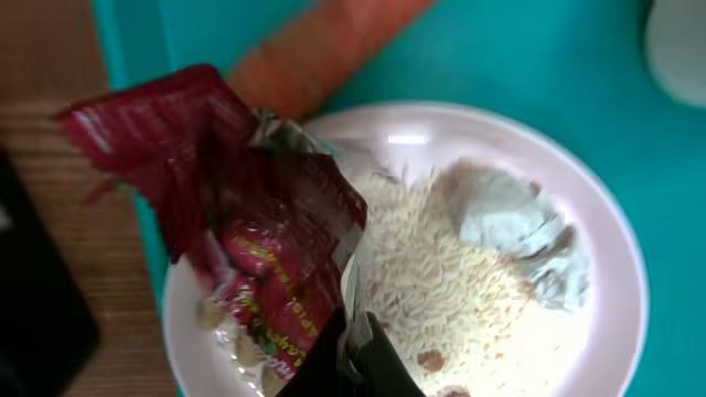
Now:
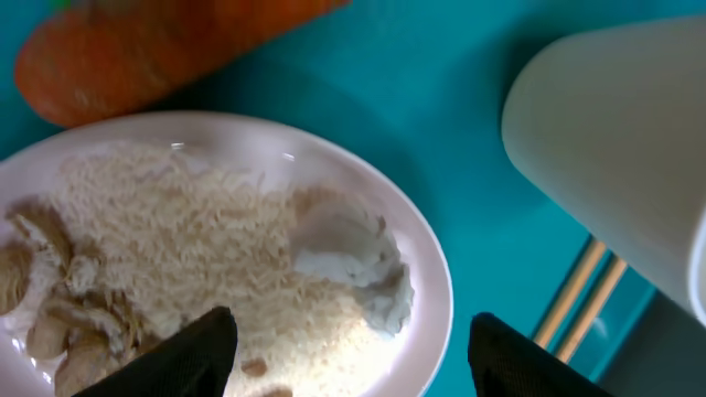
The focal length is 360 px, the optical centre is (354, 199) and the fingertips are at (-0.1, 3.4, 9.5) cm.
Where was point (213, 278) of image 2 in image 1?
[379, 270]
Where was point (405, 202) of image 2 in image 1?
[554, 155]
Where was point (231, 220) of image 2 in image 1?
[385, 212]
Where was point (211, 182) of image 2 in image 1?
[362, 182]
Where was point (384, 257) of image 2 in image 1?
[548, 219]
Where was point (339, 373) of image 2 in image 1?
[517, 370]
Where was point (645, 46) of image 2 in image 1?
out of view
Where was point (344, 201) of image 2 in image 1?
[489, 171]
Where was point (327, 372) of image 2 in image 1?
[503, 369]
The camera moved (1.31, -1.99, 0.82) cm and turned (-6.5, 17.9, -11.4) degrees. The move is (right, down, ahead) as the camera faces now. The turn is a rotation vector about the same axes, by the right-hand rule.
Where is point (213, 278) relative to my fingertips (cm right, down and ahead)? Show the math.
In image 1: (379, 270)
Lens distortion: small
Without the rotation = (379, 270) rotated by (6.5, -17.9, 11.4) degrees = (255, 222)
Parallax in y = 222 - 278 = -56 px
Pixels from centre = 222 - 199 = 23 px
Depth = (focal length · move down - pixels from centre · move ahead) / parallax = (360 · (-1.99) - 23 · 0.82) / (-56) = (-716.4 - 18.86) / (-56) = -735.26 / (-56) = 13.1 cm
Right of the camera = (x - centre x) · depth / focal length = (213 - 354) · 13.1 / 360 = -5.1 cm
Down from the camera = (y - centre y) · depth / focal length = (278 - 199) · 13.1 / 360 = 2.9 cm
Offset = (right, down, depth) - fingertips = (-5.1, 2.9, 13.1) - (-0.1, 3.4, 9.5) = (-5.0, -0.5, 3.6) cm
If I closed now, would that point be between the fingertips? no
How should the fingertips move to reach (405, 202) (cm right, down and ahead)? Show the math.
In image 1: (554, 155)
Lens distortion: small
Without the rotation = (554, 155) rotated by (6.5, -17.9, 11.4) degrees = (435, 146)
Parallax in y = 146 - 202 = -56 px
Pixels from centre = 146 - 199 = -53 px
Depth = (focal length · move down - pixels from centre · move ahead) / parallax = (360 · (-1.99) - (-53) · 0.82) / (-56) = (-716.4 - (-43.46)) / (-56) = -672.94 / (-56) = 12.0 cm
Right of the camera = (x - centre x) · depth / focal length = (405 - 354) · 12.0 / 360 = 1.7 cm
Down from the camera = (y - centre y) · depth / focal length = (202 - 199) · 12.0 / 360 = 0.1 cm
Offset = (right, down, depth) - fingertips = (1.7, 0.1, 12.0) - (-0.1, 3.4, 9.5) = (1.8, -3.3, 2.5) cm
If I closed now, would that point be between the fingertips? no
